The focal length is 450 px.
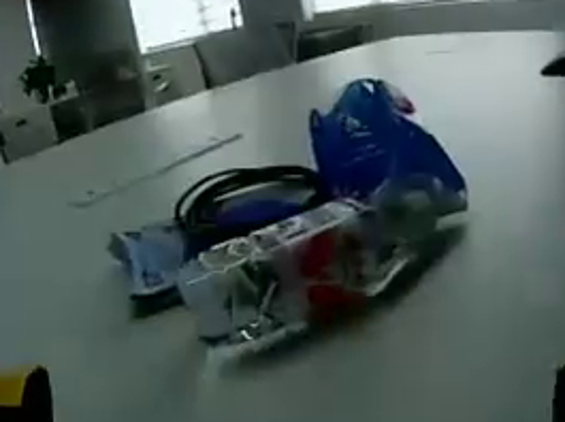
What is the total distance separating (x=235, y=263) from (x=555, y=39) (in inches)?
53.77

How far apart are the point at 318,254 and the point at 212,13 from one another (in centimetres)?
393.8

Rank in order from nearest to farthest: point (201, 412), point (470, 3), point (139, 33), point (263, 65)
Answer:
point (201, 412), point (263, 65), point (470, 3), point (139, 33)

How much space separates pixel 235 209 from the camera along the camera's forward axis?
0.40 metres

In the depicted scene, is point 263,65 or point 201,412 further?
point 263,65

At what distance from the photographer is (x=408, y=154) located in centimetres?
33.1

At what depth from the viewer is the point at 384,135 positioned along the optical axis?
1.131ft

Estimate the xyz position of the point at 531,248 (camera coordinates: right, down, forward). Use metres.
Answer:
(0.173, 0.030, 0.282)

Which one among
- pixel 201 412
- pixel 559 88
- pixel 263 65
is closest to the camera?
pixel 201 412

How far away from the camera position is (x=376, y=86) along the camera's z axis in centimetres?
38.0

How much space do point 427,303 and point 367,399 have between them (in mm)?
81

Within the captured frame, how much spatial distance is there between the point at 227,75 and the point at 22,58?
5025mm

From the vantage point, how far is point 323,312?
26.6cm

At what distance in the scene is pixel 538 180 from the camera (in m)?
0.37

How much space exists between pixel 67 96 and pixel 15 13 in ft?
10.74

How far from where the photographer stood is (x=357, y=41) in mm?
2782

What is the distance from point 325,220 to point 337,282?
1.48 inches

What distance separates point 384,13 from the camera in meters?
2.62

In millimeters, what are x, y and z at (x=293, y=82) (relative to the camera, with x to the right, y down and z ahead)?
(26, -338, 1157)

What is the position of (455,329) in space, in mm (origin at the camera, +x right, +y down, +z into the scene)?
(95, 68, 236)

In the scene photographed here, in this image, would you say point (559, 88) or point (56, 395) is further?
point (559, 88)

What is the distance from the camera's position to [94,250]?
42.9cm
